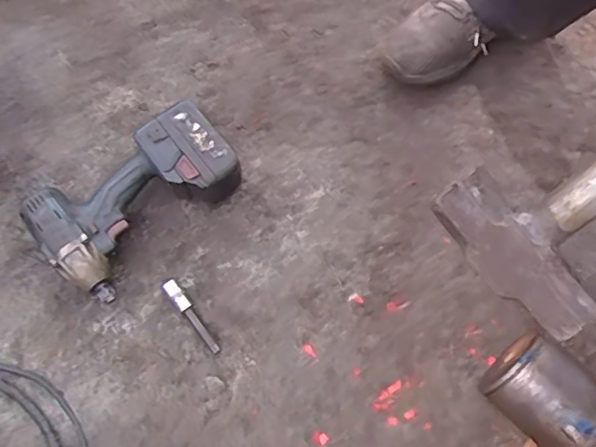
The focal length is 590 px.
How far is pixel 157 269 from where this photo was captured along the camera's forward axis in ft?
2.35

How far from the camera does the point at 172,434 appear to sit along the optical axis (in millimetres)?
655

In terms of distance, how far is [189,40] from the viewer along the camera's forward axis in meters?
0.83

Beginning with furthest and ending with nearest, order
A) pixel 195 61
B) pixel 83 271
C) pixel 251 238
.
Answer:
1. pixel 195 61
2. pixel 251 238
3. pixel 83 271

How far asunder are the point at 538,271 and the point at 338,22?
529mm

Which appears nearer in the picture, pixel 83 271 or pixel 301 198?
pixel 83 271

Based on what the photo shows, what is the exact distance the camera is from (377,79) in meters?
0.81

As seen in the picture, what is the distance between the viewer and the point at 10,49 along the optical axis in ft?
2.74

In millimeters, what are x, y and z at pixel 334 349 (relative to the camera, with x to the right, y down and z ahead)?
(43, 148, 693)

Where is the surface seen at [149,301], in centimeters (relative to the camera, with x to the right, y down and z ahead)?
(-17.8, 9.3, 70.5)

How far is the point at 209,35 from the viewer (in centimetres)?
83.4

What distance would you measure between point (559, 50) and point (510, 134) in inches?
6.17

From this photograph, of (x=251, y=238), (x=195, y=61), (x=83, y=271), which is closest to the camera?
(x=83, y=271)

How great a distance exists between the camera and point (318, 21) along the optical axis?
0.83m

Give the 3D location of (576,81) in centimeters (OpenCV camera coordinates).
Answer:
(38.1, -19.4, 80.8)

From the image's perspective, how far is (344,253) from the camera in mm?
730

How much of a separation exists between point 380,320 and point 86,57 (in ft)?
1.75

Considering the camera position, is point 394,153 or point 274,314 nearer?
point 274,314

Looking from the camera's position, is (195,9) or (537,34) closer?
(537,34)

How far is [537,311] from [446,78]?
46.4 centimetres

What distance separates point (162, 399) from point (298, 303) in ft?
0.62

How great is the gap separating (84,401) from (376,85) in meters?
0.54

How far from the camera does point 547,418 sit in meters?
0.45
